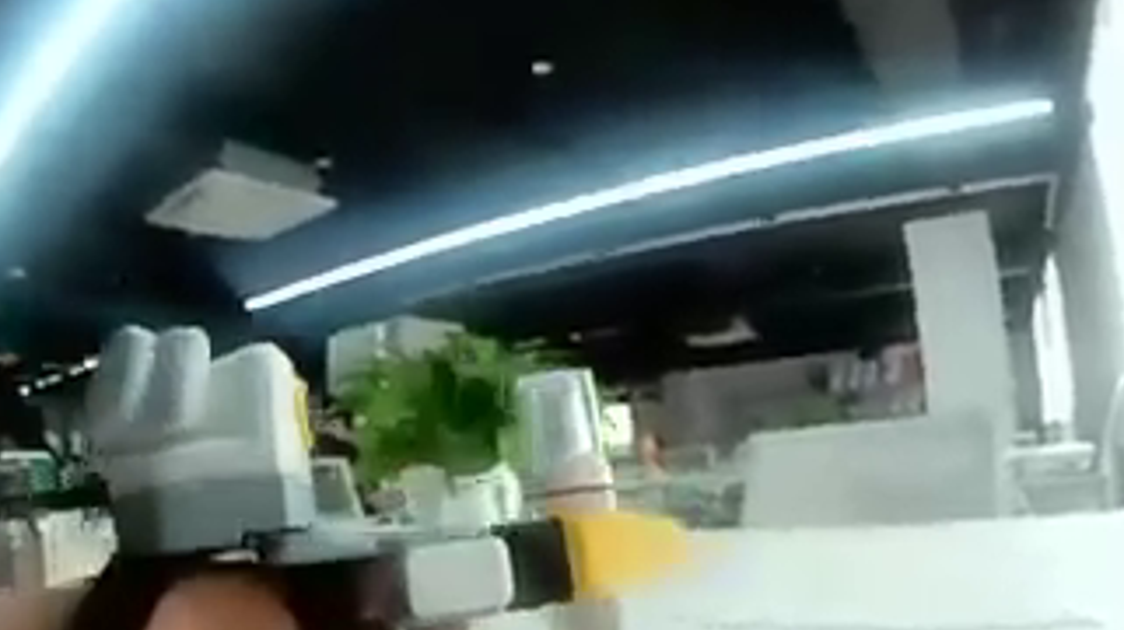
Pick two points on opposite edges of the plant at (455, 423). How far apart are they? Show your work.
Physical span ≈ 17.2 cm
Edge pixels: (438, 349), (468, 475)
Span in pixels = sqrt((468 - 438)^2 + (475 - 349)^2) = 130 px
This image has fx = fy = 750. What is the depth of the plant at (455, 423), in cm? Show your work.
Depth = focal length * physical span / span in pixels = 750 * 17.2 / 130 = 99.2 cm
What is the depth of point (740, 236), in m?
4.74
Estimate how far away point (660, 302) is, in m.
5.43
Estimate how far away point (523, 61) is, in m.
3.11
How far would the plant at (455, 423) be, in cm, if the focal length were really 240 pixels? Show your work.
Depth = focal length * physical span / span in pixels = 240 * 17.2 / 130 = 31.8 cm
